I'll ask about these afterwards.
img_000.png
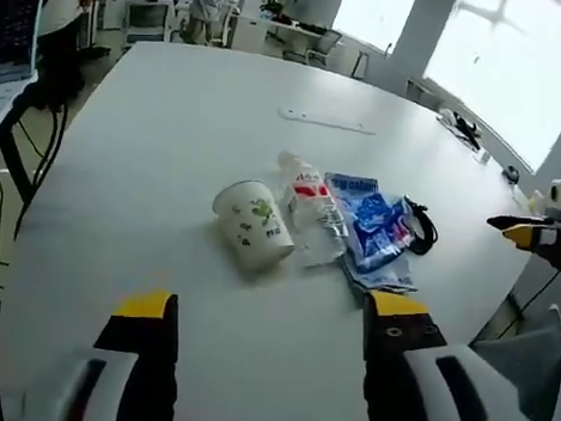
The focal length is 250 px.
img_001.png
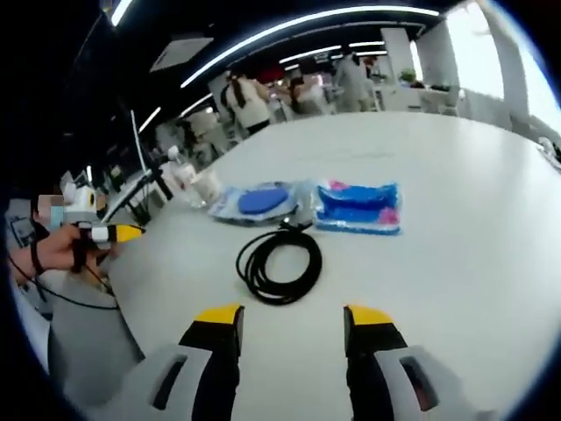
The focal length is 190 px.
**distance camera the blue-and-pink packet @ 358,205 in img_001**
0.26 m

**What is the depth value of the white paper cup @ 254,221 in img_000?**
0.25 m

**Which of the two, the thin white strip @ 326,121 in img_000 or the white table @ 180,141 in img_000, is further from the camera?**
the thin white strip

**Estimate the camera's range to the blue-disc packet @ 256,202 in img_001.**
0.36 m

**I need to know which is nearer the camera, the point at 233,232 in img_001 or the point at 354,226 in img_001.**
the point at 354,226 in img_001

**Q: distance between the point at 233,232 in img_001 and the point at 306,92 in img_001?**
2.31 m

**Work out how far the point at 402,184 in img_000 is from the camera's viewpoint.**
0.51 m

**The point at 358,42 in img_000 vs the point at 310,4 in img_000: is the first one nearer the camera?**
yes

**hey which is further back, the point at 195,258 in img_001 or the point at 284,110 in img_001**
the point at 284,110 in img_001

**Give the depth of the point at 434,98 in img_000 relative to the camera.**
2.07 m

